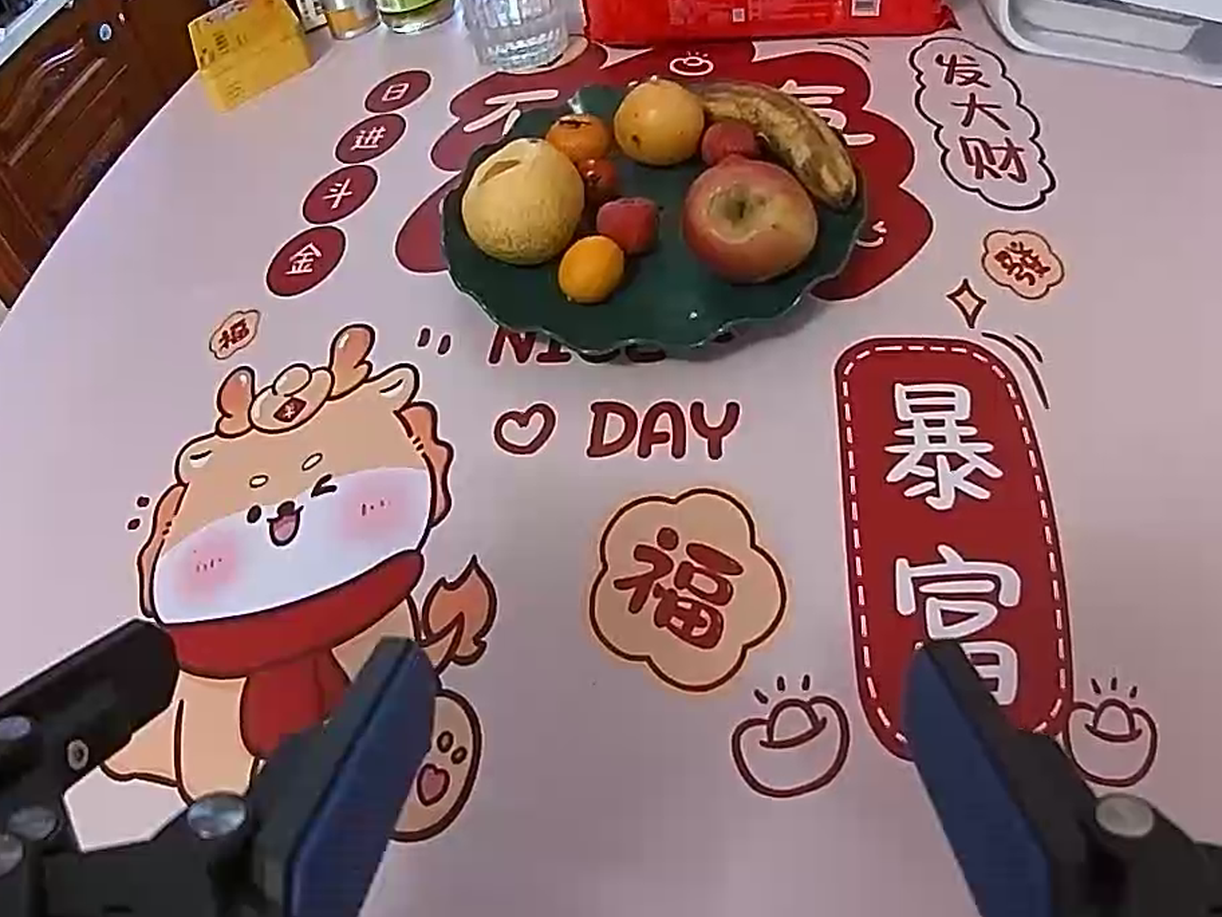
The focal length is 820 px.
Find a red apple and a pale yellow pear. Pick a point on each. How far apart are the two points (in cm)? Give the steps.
Red apple: pixel (748, 216), depth ≈ 38.9 cm
Pale yellow pear: pixel (521, 201), depth ≈ 40.9 cm
Offset across the image ≈ 11.6 cm
Depth offset = 40.9 − 38.9 = 2.0 cm
Total distance = √(offset across the image² + depth offset²) = √(11.6² + 2.0²) = 11.8 cm
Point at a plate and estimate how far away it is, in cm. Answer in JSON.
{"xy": [666, 315], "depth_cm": 41.9}
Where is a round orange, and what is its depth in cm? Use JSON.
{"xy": [658, 124], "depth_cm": 45.9}
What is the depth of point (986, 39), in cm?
58.3
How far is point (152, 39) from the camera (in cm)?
141.0
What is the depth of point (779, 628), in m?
0.324
